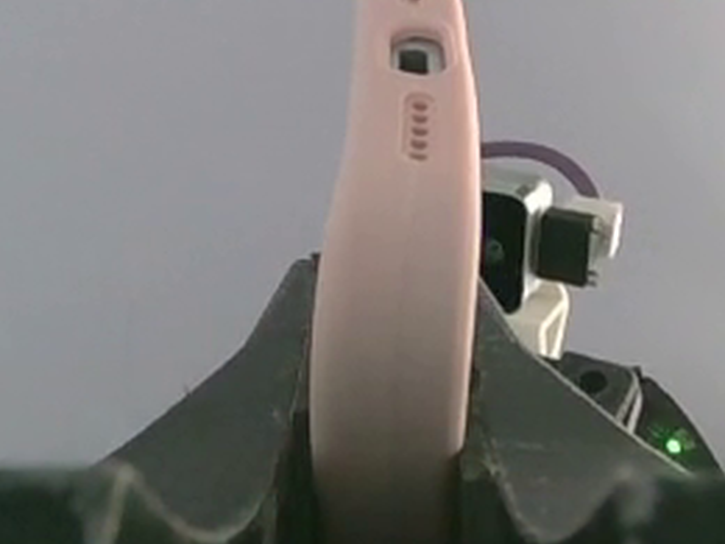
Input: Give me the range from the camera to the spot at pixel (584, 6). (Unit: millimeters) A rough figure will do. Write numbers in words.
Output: Eight hundred eighty-five millimetres
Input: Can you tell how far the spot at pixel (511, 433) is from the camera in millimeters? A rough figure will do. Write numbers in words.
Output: Eighty-seven millimetres
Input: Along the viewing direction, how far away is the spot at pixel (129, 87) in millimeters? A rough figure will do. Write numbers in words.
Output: Eight hundred forty-nine millimetres
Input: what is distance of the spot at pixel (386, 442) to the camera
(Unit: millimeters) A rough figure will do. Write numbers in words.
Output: Ninety millimetres
